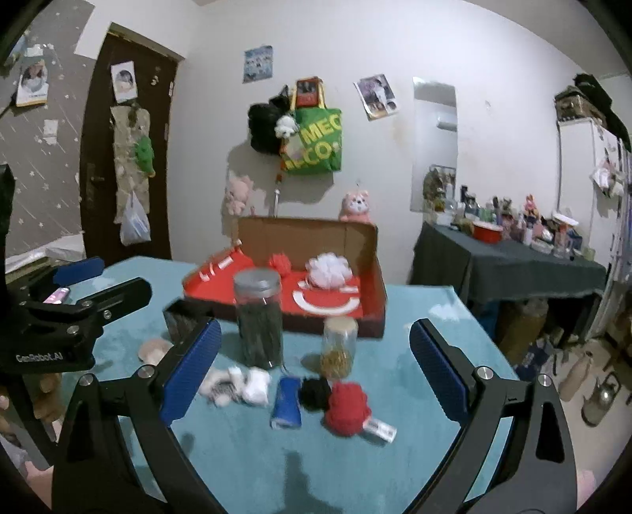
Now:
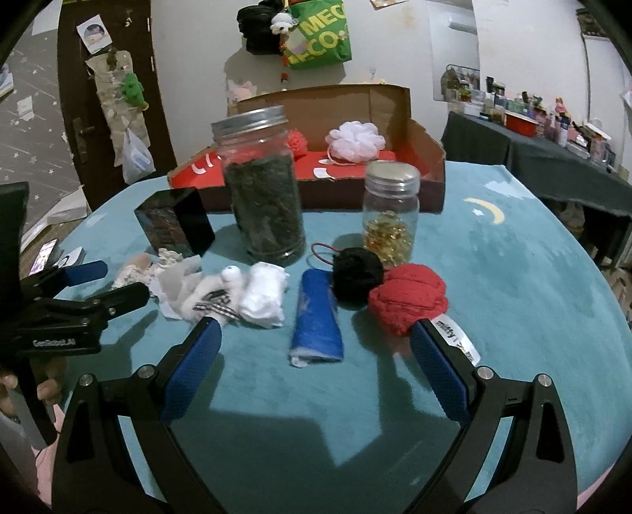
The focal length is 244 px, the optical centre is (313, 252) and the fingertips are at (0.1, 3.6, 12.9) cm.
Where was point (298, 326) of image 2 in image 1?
[276, 407]
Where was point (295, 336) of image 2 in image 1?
[274, 412]
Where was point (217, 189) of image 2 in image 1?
[222, 304]
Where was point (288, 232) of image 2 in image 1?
[273, 351]
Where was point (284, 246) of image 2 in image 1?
[269, 358]
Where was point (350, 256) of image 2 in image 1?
[309, 388]
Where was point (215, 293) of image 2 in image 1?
[224, 382]
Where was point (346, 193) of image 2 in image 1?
[314, 324]
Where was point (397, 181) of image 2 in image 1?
[340, 334]
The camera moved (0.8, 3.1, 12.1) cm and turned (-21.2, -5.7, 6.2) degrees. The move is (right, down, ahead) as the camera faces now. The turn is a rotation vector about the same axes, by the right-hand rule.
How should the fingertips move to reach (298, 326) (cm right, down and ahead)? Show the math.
In image 1: (276, 407)
Lens distortion: too large to triangulate
Depth: about 13.7 cm
Right of the camera: about -0.9 cm
Down from the camera: about 4.3 cm
Offset = (right, down, depth) - fingertips = (-0.9, 4.3, 13.7) - (0.1, 3.6, 12.9) = (-1.0, 0.7, 0.8) cm
Is that point where the fingertips would close? maybe
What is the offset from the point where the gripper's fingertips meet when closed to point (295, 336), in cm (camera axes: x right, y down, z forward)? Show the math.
In image 1: (274, 412)
Lens distortion: too large to triangulate
Depth: about 13.3 cm
Right of the camera: about -1.0 cm
Down from the camera: about 4.8 cm
Offset = (right, down, depth) - fingertips = (-1.0, 4.8, 13.3) - (0.1, 3.6, 12.9) = (-1.1, 1.2, 0.4) cm
Is that point where the fingertips would close? maybe
